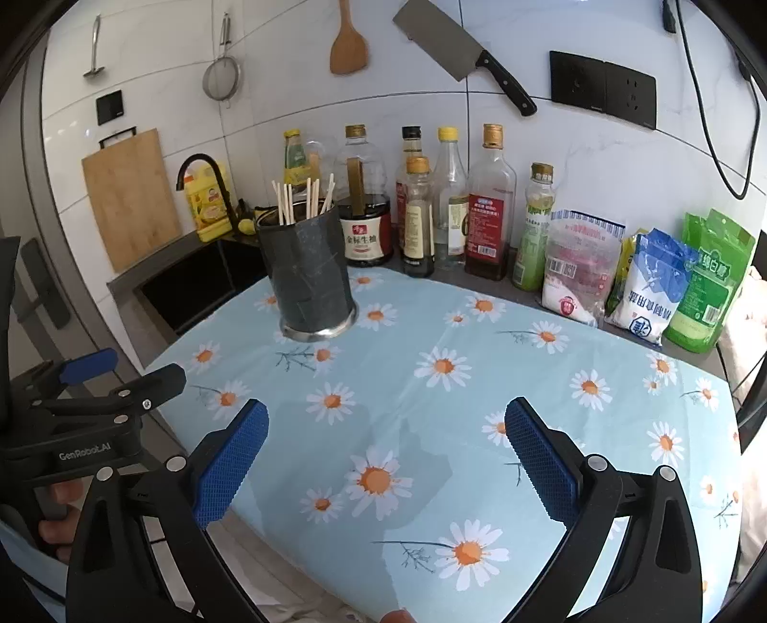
measured distance the dark cylindrical utensil holder near <305, 260> to the cutting board near <147, 200> - 27.9 in.
object width the dark cylindrical utensil holder - 3.9 in.
